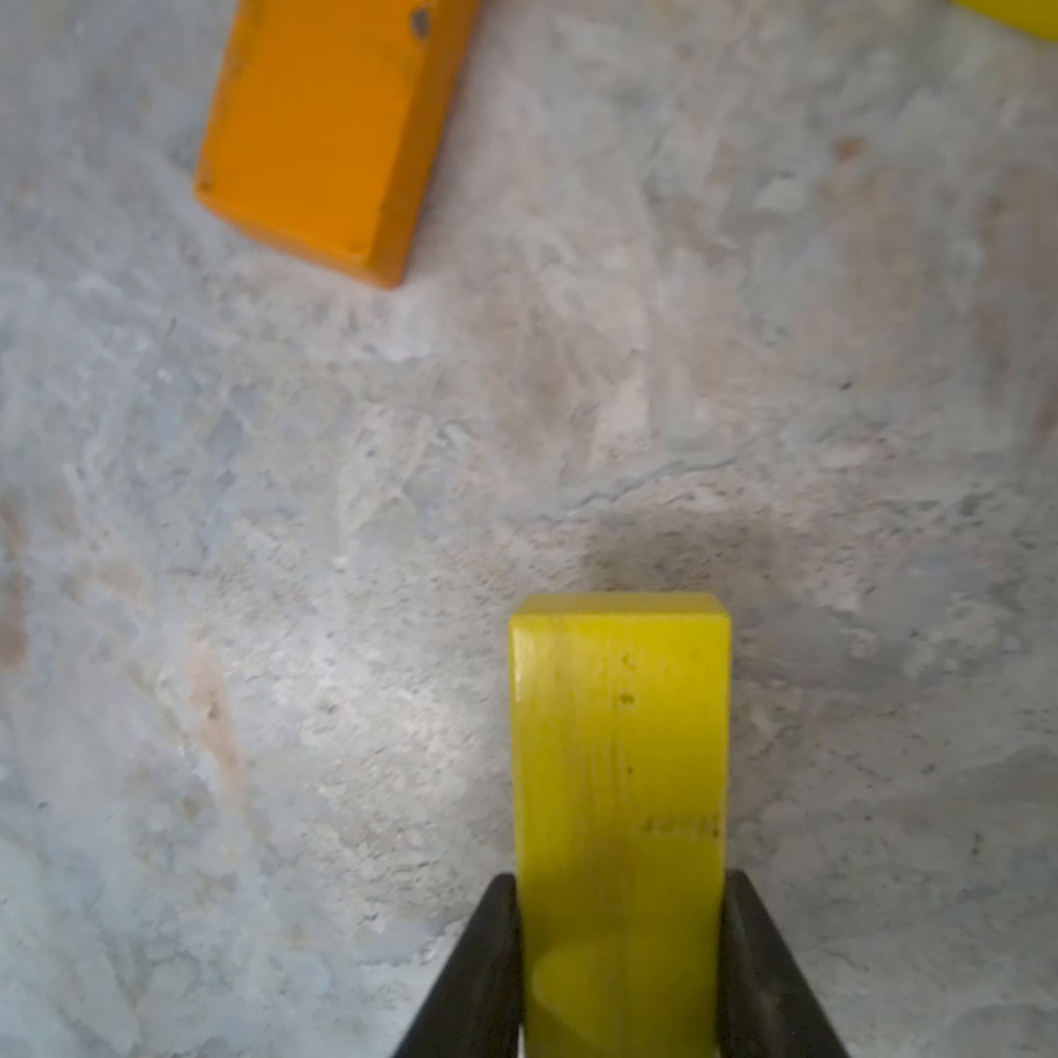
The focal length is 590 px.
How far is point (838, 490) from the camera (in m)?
0.107
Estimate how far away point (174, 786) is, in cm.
11.6
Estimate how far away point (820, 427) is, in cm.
10.6
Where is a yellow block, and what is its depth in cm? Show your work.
Pixel: (621, 663)
Opposite edges: (516, 825), (724, 825)
Apparent size = 724 - 516 = 208 px
True size ~ 2.8 cm
Distance from the camera = focal length * true size / apparent size = 590 * 2.8 / 208 = 7.9 cm
